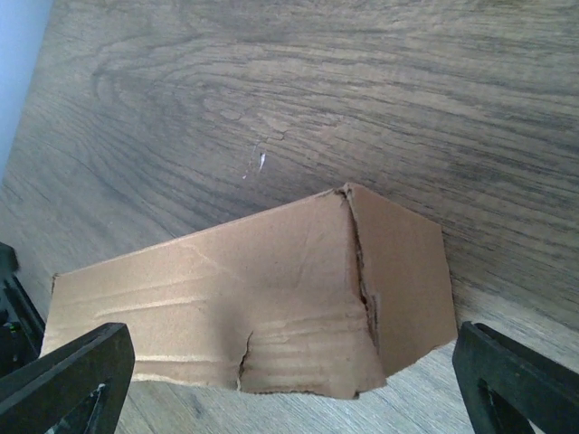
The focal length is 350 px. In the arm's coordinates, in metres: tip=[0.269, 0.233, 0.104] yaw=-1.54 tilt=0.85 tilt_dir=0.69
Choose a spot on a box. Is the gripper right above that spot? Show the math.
Box: pixel (318, 294)
Spot straight below the gripper: (293, 344)
Offset right in the picture ≈ 0.009 m
Offset up in the picture ≈ 0.014 m
Picture right, in the arm's axes = (cos(yaw), sin(yaw)) = (cos(-1.54), sin(-1.54)) = (0.031, -1.000)
Picture up, in the arm's axes = (-sin(yaw), cos(yaw)) = (1.000, 0.031)
Move = offset right × picture right + offset up × picture up = 0.009 × (0.031, -1.000) + 0.014 × (1.000, 0.031) = (0.014, -0.009) m
Goal = tip + move = (0.269, 0.233) + (0.014, -0.009) = (0.283, 0.224) m
Distance to move = √(0.014² + (-0.009)²) = 0.017 m
Lined up (within 0.02 m)? 0.017 < 0.02, so yes
